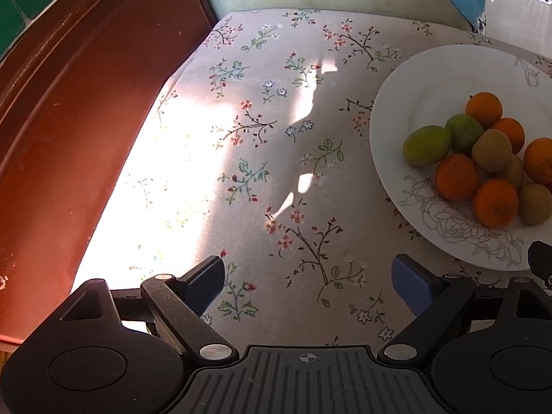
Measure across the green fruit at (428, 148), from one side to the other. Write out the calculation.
Actual span ≈ 2.6 cm
Opposite edges: (421, 127), (433, 163)
Span in the image = √((433 - 421)² + (163 - 127)²) = 38 px
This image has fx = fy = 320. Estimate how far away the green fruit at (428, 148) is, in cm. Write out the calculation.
Depth = focal length · actual span / span in the image = 320 · 2.6 / 38 = 21.9 cm
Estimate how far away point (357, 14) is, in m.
0.30
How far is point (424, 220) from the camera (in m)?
0.20
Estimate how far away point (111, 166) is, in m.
0.27
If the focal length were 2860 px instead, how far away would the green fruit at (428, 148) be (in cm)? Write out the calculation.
Depth = focal length · actual span / span in the image = 2860 · 2.6 / 38 = 195.7 cm
